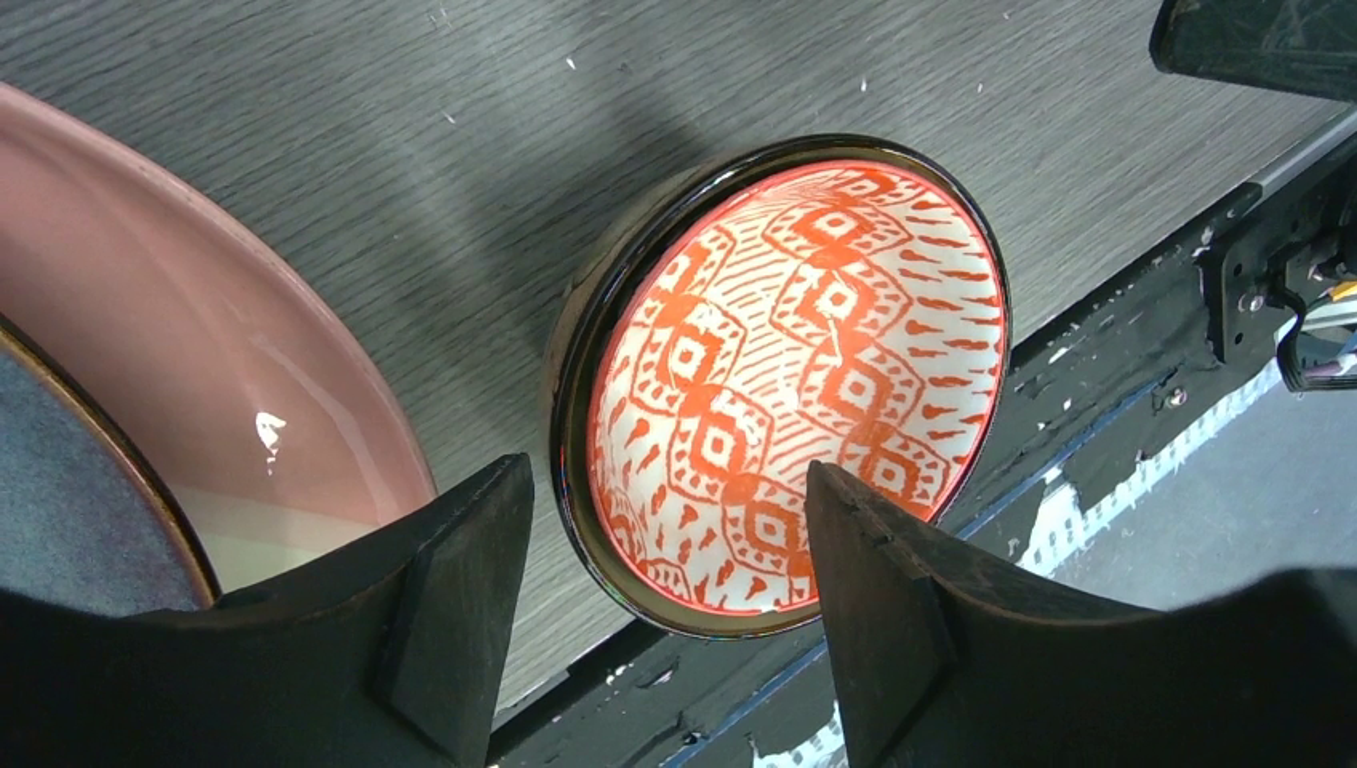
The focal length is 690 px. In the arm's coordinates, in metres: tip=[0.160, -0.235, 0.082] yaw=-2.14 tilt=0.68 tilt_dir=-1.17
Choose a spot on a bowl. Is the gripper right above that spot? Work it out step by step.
Bowl: pixel (800, 376)
Where the gripper would land: (606, 413)
Gap right in the picture ≈ 0.068 m
Gap up in the picture ≈ -0.002 m
Picture right, in the arm's axes = (cos(yaw), sin(yaw)) = (cos(-2.14), sin(-2.14)) = (-0.539, -0.842)
Picture up, in the arm's axes = (-sin(yaw), cos(yaw)) = (0.842, -0.539)
Move = gap right * picture right + gap up * picture up = 0.068 * (-0.539, -0.842) + (-0.002) * (0.842, -0.539) = (-0.038, -0.056) m
Target = tip + move = (0.160, -0.235) + (-0.038, -0.056) = (0.122, -0.291) m
Distance to move = sqrt((-0.038)^2 + (-0.056)^2) = 0.068 m
Lined up (within 0.02 m)? 0.068 >= 0.02, so no
